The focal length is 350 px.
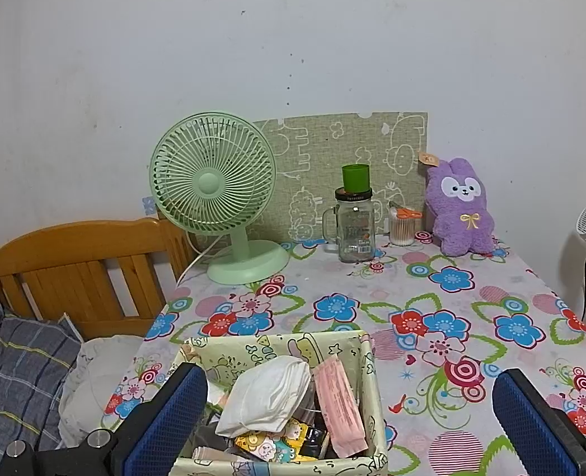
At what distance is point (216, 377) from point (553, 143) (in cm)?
88.8

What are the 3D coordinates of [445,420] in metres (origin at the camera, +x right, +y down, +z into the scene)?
(0.157, 0.194, 0.301)

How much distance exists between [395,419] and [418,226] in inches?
21.56

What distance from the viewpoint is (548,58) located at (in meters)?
0.580

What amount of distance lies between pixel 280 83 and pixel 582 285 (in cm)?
105.6

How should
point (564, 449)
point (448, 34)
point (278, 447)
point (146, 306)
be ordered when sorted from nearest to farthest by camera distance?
point (564, 449) < point (278, 447) < point (448, 34) < point (146, 306)

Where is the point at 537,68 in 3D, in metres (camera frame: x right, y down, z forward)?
(0.556, -0.429, 0.597)

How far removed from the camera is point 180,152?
519 millimetres

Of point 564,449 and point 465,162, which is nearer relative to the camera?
point 564,449

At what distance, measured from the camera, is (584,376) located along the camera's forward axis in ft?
0.950

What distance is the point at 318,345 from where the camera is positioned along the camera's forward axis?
32.7 cm

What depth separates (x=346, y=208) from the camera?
63.7 cm

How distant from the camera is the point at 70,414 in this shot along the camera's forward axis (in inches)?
19.00

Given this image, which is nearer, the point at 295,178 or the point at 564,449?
the point at 564,449

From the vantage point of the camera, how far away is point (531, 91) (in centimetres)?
62.1

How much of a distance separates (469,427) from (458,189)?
49.9 cm

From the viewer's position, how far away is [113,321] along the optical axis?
35.86 inches
